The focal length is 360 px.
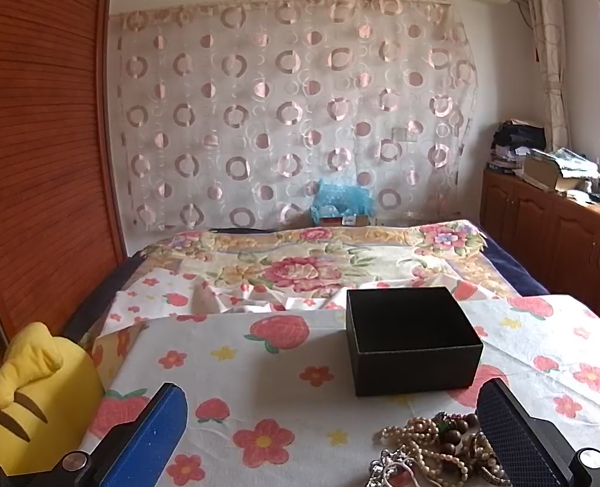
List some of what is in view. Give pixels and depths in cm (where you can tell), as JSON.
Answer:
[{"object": "silver hair comb", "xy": [404, 482], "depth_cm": 23.2}, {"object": "slatted wooden wardrobe", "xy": [11, 148]}, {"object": "open black cardboard box", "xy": [412, 342]}, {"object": "yellow plush toy", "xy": [23, 412]}]

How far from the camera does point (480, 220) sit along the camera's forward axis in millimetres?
2302

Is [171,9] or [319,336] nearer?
[319,336]

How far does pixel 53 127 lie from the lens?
85.8 centimetres

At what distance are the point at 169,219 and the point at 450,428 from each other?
224.1cm

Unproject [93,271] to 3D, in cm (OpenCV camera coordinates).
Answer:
(-72.6, 8.0, 111.3)

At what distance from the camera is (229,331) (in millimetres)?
457

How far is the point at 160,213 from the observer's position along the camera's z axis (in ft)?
7.33

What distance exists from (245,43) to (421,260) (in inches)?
63.67

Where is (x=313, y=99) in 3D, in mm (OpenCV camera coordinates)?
(69, -869, 2055)

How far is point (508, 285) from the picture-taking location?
108.2 cm

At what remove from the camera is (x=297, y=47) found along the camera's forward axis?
76.22 inches

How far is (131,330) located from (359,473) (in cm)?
45.8

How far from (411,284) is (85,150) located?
1.19 m

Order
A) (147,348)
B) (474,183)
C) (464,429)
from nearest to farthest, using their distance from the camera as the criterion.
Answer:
(464,429) < (147,348) < (474,183)

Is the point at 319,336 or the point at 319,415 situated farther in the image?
the point at 319,336

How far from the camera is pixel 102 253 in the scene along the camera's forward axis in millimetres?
1188

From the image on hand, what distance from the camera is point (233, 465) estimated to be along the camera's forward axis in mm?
261
